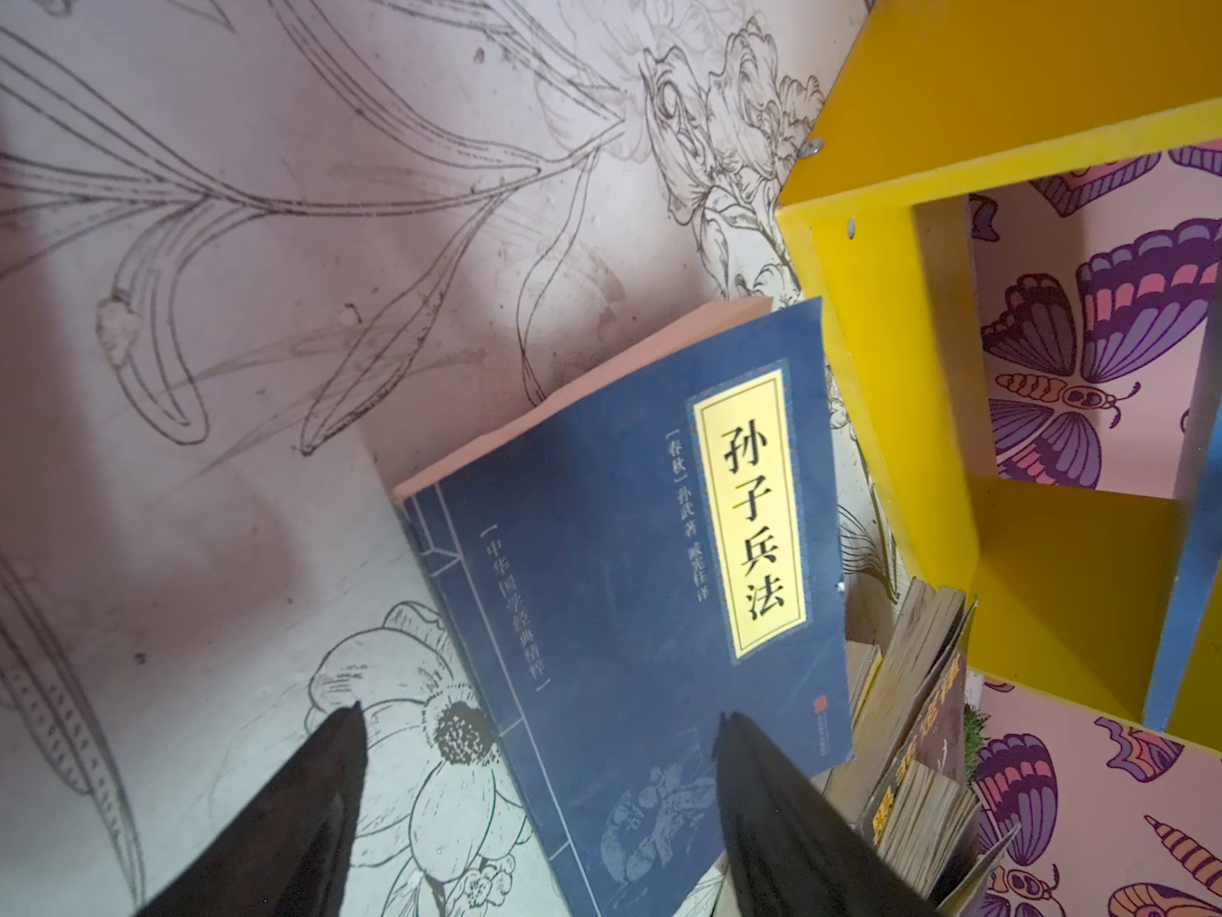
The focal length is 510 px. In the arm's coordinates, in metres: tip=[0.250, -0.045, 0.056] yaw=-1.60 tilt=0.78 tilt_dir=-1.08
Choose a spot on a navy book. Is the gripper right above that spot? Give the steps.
Navy book: pixel (631, 558)
Spot straight below the gripper: (406, 645)
Offset right in the picture ≈ 0.058 m
Offset up in the picture ≈ 0.015 m
Picture right, in the arm's axes = (cos(yaw), sin(yaw)) = (cos(-1.60), sin(-1.60)) = (-0.029, -1.000)
Picture up, in the arm's axes = (-sin(yaw), cos(yaw)) = (1.000, -0.029)
Move = offset right * picture right + offset up * picture up = 0.058 * (-0.029, -1.000) + 0.015 * (1.000, -0.029) = (0.013, -0.058) m
New position = tip + move = (0.250, -0.045) + (0.013, -0.058) = (0.263, -0.103) m
Distance to move = sqrt(0.013^2 + (-0.058)^2) = 0.059 m
Lined up (within 0.02 m)? 0.059 >= 0.02, so no
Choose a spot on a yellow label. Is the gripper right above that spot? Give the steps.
Yellow label: pixel (743, 431)
Spot straight below the gripper: (406, 645)
Offset right in the picture ≈ 0.092 m
Offset up in the picture ≈ 0.049 m
Picture right, in the arm's axes = (cos(yaw), sin(yaw)) = (cos(-1.60), sin(-1.60)) = (-0.029, -1.000)
Picture up, in the arm's axes = (-sin(yaw), cos(yaw)) = (1.000, -0.029)
Move = offset right * picture right + offset up * picture up = 0.092 * (-0.029, -1.000) + 0.049 * (1.000, -0.029) = (0.046, -0.093) m
New position = tip + move = (0.250, -0.045) + (0.046, -0.093) = (0.296, -0.138) m
Distance to move = sqrt(0.046^2 + (-0.093)^2) = 0.104 m
Lined up (within 0.02 m)? 0.104 >= 0.02, so no
